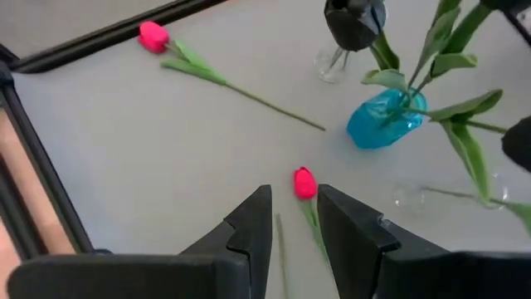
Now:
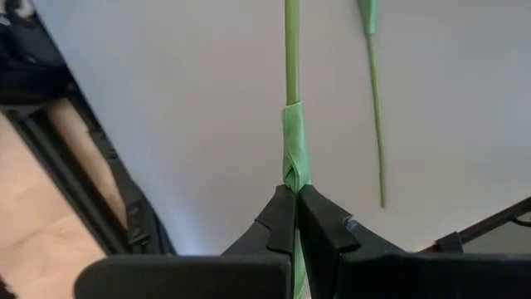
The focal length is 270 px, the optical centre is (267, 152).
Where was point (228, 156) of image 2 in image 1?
out of view
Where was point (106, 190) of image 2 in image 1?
out of view
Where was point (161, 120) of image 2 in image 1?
out of view
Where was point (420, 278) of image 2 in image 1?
on the gripper
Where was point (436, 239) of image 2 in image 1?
out of view
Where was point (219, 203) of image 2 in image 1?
out of view
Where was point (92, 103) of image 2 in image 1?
out of view
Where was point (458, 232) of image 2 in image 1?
out of view
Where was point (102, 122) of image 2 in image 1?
out of view
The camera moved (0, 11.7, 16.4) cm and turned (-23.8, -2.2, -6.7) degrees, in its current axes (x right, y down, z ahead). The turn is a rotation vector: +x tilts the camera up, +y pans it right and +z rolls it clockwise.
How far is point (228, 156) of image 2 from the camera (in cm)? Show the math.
In image 1: out of view, so can't triangulate
Depth by eye ~ 27.9 cm
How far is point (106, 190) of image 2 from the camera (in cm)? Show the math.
In image 1: out of view, so can't triangulate
Depth by eye ~ 25.9 cm
